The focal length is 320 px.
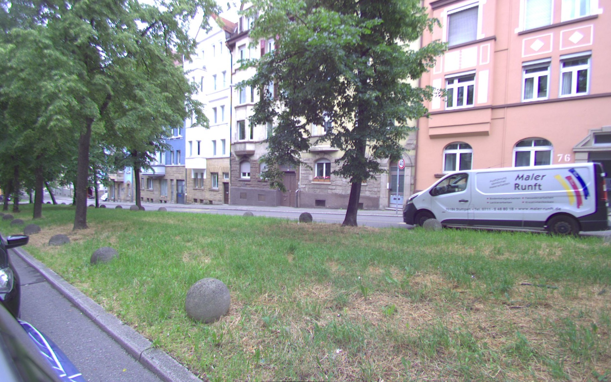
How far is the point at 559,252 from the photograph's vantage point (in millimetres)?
5004

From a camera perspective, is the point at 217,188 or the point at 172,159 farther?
the point at 172,159

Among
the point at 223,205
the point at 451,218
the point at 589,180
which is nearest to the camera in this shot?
the point at 589,180

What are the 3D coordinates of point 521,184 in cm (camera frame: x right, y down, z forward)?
(592, -15, 852)

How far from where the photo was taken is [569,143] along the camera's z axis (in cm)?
1351

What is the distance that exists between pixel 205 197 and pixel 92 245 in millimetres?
25783

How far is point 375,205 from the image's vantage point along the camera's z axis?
64.4 ft

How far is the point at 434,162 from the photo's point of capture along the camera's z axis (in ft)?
56.8

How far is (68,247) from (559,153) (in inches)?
718

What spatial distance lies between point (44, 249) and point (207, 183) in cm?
2464

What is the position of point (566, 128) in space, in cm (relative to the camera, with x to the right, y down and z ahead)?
(1136, -257, 1358)

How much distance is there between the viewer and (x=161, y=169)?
128 feet

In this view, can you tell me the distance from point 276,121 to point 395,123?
3.24m

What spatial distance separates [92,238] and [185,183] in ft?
92.0

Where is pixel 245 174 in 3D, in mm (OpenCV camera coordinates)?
(-5141, -1374, 29541)

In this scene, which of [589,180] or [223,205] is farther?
[223,205]

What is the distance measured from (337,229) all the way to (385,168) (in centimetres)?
200

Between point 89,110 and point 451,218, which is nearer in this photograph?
point 89,110

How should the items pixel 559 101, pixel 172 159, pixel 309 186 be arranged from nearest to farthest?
pixel 559 101, pixel 309 186, pixel 172 159

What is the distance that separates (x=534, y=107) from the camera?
14.3m

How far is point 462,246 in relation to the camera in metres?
6.03

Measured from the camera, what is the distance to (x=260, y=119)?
25.6 ft

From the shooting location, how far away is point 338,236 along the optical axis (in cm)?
725
